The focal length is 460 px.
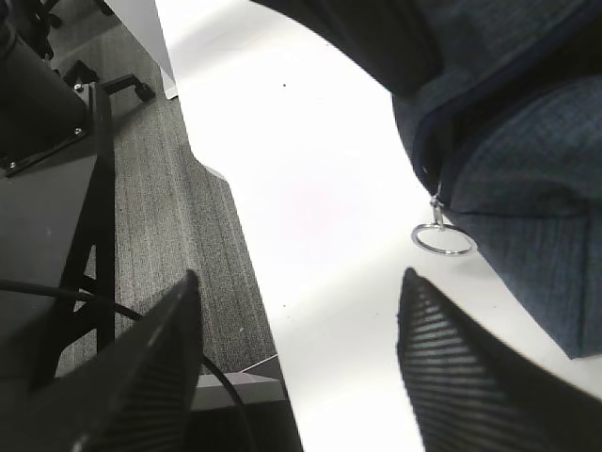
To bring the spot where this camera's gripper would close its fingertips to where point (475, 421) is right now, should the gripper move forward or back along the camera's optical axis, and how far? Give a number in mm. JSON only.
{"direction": "back", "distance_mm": 48}

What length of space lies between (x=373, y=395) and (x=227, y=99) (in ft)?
1.02

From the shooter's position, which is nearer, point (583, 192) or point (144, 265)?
point (583, 192)

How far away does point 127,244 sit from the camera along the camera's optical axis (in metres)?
1.57

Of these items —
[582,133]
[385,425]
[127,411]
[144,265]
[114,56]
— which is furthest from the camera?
[114,56]

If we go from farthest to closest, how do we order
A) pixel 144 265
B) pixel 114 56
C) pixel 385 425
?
pixel 114 56 > pixel 144 265 > pixel 385 425

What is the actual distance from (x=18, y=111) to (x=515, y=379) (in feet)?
1.52

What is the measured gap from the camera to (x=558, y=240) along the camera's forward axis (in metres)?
0.19

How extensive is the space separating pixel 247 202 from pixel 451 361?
0.971 feet

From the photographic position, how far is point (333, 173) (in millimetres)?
350

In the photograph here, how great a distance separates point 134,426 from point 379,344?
210 mm

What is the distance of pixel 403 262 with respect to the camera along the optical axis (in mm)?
289

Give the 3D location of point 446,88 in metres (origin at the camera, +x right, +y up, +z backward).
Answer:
(0.051, 0.043, -0.164)

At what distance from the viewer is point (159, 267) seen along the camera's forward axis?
144.8 centimetres

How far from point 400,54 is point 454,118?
1.21 inches

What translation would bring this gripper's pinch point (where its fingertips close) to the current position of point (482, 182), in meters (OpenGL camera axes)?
(0.065, 0.035, -0.044)

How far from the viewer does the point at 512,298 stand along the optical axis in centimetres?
25.2

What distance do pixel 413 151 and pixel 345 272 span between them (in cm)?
13.8

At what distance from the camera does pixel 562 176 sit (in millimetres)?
145

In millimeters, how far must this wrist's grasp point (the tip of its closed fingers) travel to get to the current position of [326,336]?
171

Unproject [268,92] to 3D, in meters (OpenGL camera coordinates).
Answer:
(-0.032, 0.109, -0.434)

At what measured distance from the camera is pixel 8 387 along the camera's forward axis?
0.41m

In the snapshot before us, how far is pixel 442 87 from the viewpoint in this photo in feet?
0.54

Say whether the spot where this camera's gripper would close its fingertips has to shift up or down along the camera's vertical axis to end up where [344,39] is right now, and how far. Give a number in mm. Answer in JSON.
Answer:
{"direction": "up", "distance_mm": 87}

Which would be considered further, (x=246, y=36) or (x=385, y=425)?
(x=246, y=36)

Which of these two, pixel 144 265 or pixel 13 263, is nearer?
pixel 13 263

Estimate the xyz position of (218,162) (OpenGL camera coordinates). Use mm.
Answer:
(-75, 41, -409)
